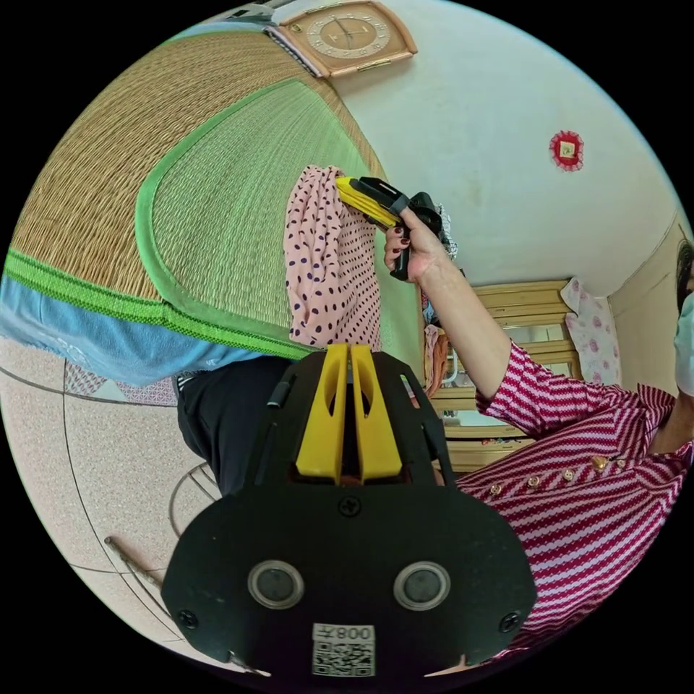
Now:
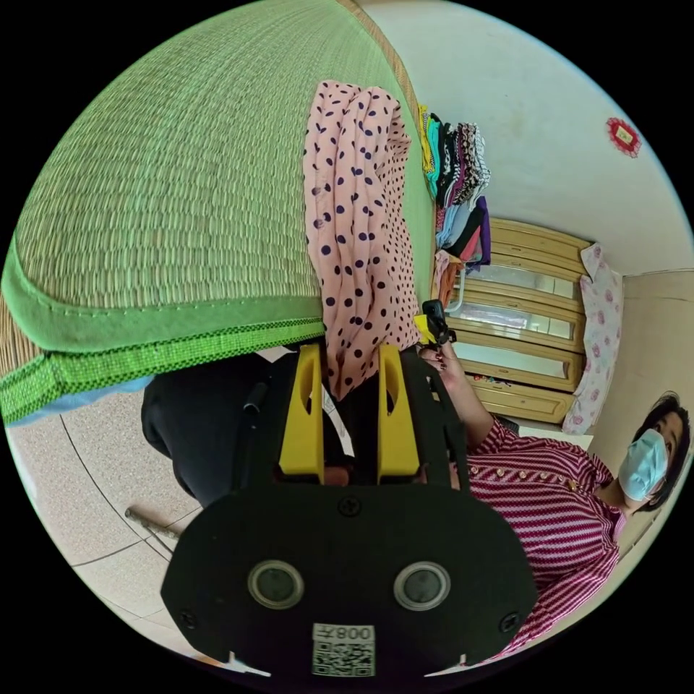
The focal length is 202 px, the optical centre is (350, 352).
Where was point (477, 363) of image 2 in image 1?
[483, 428]
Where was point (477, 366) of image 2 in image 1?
[483, 430]
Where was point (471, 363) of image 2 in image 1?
[477, 428]
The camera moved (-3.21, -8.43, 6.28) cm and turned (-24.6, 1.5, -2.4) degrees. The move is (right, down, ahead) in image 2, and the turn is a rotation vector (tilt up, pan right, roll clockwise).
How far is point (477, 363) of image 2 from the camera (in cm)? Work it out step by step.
Same point in image 1: (483, 428)
Lens distortion: too large to triangulate
Depth ~ 168.6 cm
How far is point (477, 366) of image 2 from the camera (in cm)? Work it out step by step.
Same point in image 1: (483, 430)
Lens distortion: too large to triangulate
Depth ~ 168.2 cm
